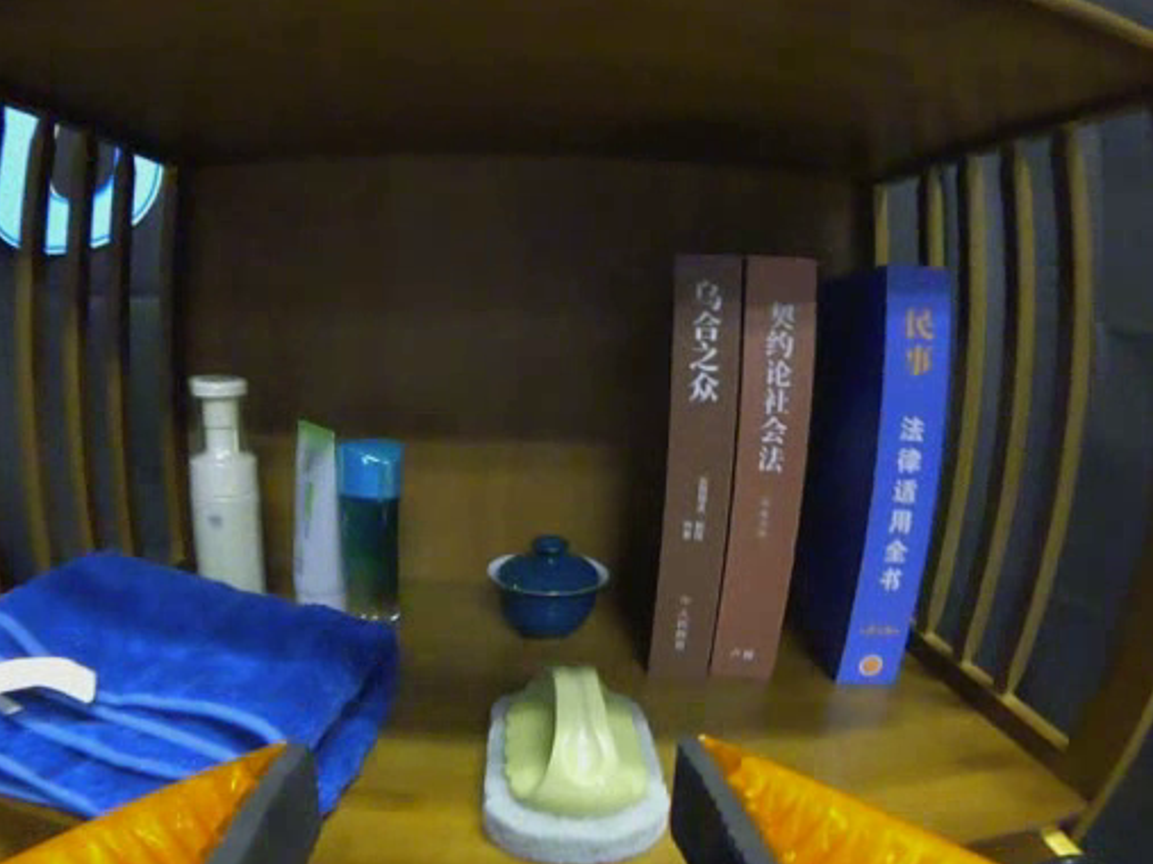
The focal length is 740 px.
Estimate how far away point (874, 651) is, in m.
0.38
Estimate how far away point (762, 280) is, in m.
0.36
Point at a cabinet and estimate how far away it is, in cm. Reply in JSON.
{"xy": [508, 21], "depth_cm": 26.1}
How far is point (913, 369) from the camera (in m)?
0.35
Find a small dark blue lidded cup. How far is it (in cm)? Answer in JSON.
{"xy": [549, 583], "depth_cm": 44.4}
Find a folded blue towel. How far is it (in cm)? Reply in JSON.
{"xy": [158, 680], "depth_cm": 27.0}
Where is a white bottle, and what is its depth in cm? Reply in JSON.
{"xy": [226, 487], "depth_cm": 43.6}
